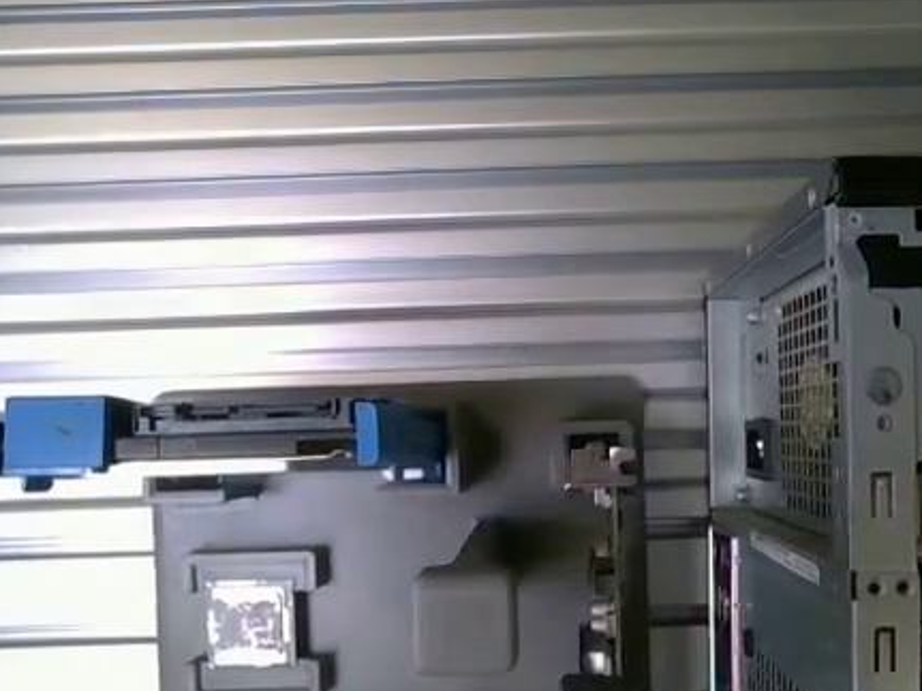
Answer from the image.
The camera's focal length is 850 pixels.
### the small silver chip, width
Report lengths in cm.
about 3.7 centimeters

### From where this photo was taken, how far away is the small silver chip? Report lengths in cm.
about 35.8 centimeters

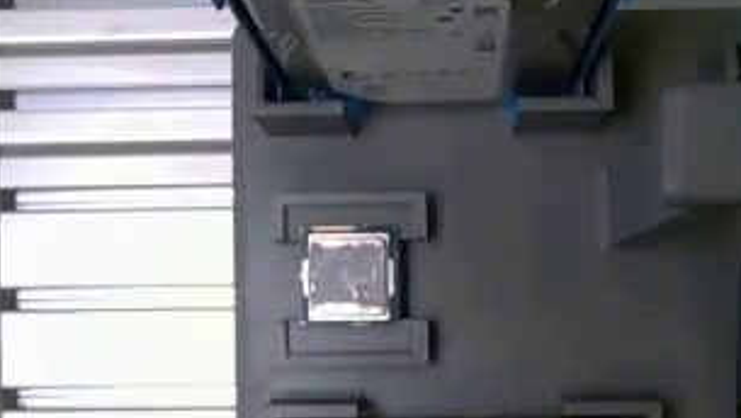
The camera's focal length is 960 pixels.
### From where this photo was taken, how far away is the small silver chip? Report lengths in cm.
about 35.6 centimeters

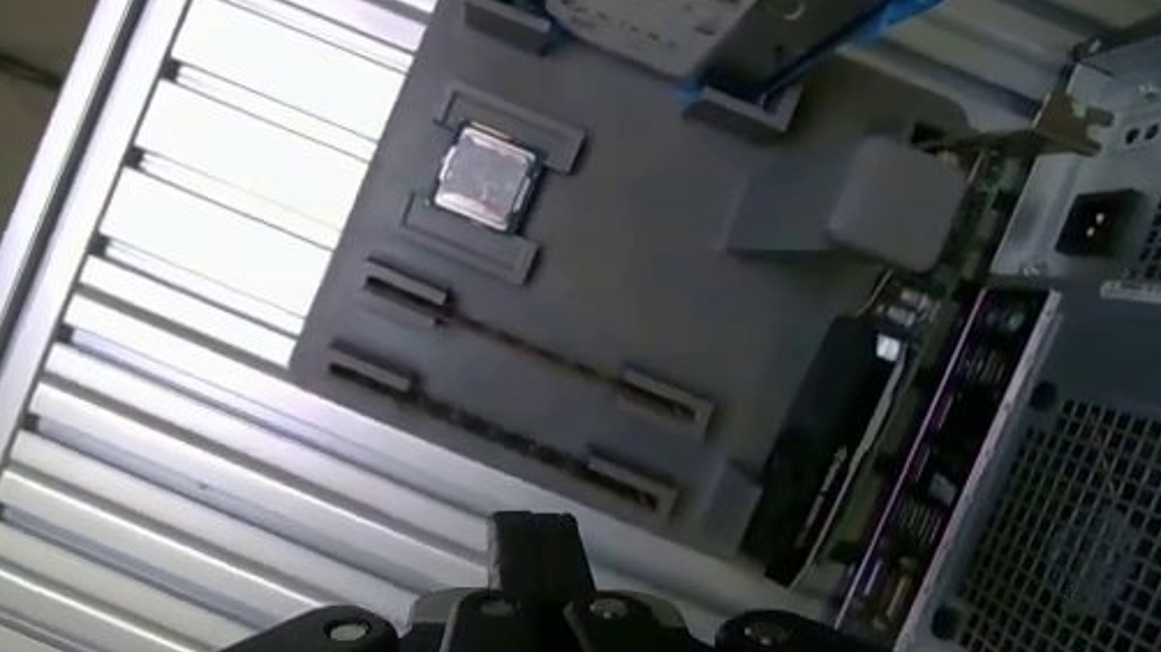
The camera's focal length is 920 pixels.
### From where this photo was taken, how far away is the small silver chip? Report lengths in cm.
about 35.5 centimeters

